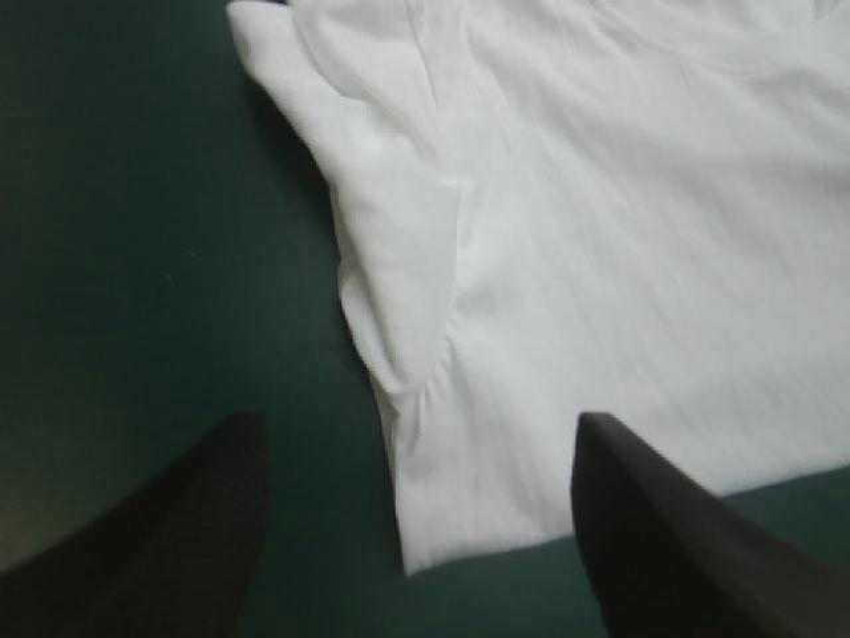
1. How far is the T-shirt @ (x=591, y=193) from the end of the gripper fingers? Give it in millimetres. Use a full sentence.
Right now, the T-shirt @ (x=591, y=193) is 212 millimetres from the gripper tips.
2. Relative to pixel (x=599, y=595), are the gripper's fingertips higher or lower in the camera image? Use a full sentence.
In the camera image, the gripper's fingertips appear higher than pixel (x=599, y=595).
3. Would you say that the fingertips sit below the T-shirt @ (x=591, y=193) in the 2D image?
Yes.
